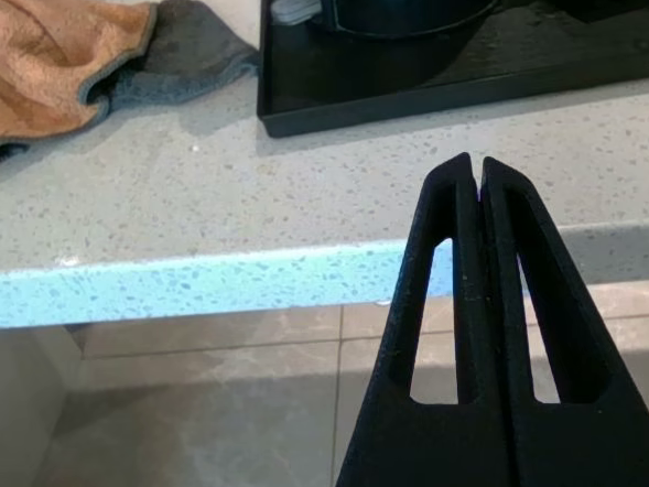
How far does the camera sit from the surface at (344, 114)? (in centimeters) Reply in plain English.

The surface at (344, 114) sits about 39.2 cm away.

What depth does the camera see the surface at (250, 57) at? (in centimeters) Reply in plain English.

Looks like 45.7 cm.

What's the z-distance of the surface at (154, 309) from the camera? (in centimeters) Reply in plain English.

About 37.9 cm.

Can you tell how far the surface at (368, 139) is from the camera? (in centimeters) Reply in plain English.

Roughly 39.2 cm.

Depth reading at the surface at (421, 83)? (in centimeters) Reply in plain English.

Looks like 41.4 cm.

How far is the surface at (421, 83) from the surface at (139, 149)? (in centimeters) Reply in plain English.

Around 16.7 cm, point to point.

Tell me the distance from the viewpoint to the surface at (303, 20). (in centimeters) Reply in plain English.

45.8 cm, roughly.

